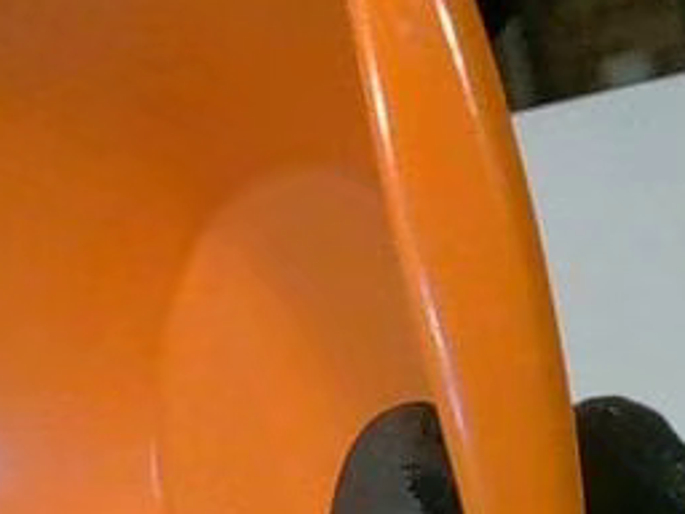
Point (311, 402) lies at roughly 15.5 cm from the camera.
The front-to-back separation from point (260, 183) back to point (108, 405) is 3.0 cm.
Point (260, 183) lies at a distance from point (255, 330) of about 2.2 cm.
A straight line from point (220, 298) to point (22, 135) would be 4.1 cm long.
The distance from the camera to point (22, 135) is 18.0 cm.
